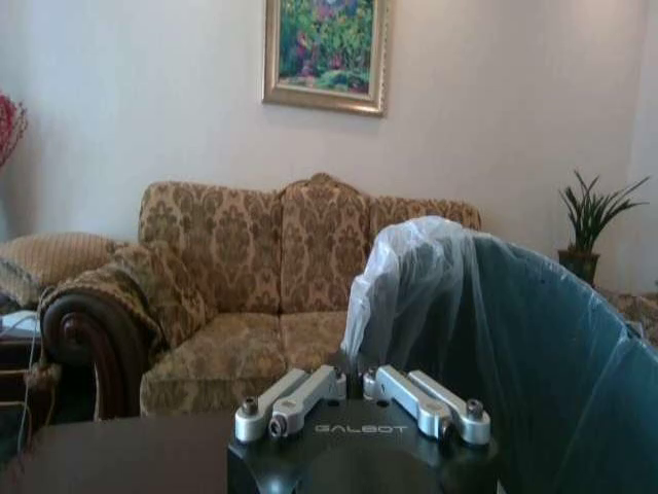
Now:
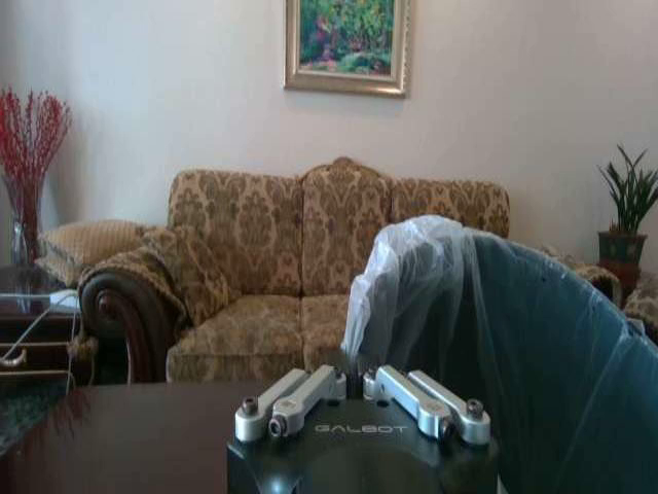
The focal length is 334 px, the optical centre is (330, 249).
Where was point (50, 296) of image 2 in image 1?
[3, 319]
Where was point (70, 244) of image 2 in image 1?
[26, 260]
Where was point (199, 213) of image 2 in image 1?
[173, 228]
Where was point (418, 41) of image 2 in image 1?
[395, 63]
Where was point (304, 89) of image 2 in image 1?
[283, 104]
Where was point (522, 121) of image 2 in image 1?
[491, 145]
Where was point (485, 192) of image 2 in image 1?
[459, 212]
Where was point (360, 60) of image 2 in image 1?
[339, 77]
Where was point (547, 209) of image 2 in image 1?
[513, 228]
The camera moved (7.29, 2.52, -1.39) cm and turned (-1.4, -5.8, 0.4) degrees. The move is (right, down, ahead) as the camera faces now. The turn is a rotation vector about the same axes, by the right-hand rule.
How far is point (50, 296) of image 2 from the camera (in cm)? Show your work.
Match in image 1: (3, 319)
Lens distortion: small, but non-square pixels can throw off triangulation
Depth by eye ≈ 141.4 cm
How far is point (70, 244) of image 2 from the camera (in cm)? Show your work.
Match in image 1: (26, 260)
Lens distortion: small
Corrected for the turn = (26, 260) rotated by (1.4, 5.8, -0.4) degrees = (83, 253)
Parallax in x = 83 − 70 = 13 px
Pixels from centre = 83 − 330 = -247 px
Depth = (focal length × move right − pixels from centre × move ahead) / parallax = (334 × 7.29 − (-247) × (-1.39)) / 13 = (2434.86 − 343.33) / 13 = 2091.53 / 13 = 160.9 cm
